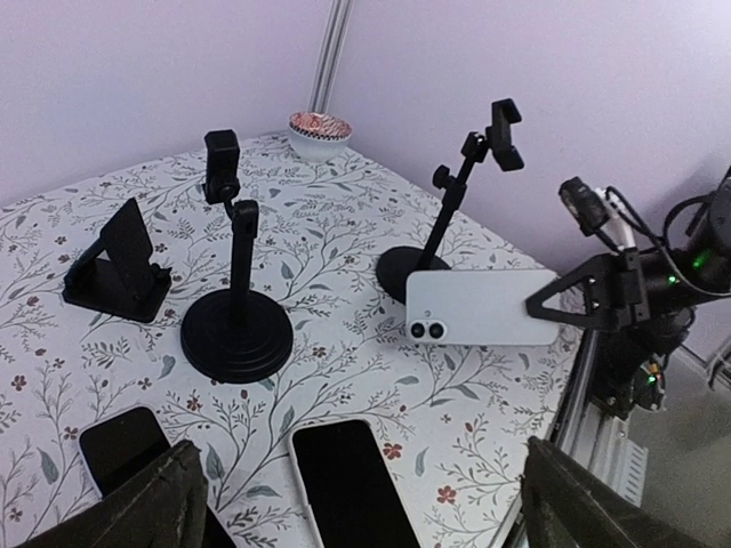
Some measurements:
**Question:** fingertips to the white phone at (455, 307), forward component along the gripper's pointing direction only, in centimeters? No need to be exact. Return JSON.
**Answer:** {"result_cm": 24}

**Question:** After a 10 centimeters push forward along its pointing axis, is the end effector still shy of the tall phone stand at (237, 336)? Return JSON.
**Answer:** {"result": true}

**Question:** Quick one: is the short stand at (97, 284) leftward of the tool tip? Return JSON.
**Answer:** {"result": true}

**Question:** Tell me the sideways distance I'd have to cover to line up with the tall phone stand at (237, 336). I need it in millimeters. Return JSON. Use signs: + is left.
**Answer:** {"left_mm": 118}

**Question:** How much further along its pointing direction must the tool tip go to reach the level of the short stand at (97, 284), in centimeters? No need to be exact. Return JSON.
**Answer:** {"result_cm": 25}

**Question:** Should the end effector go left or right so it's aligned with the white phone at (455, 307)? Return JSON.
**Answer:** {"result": "right"}

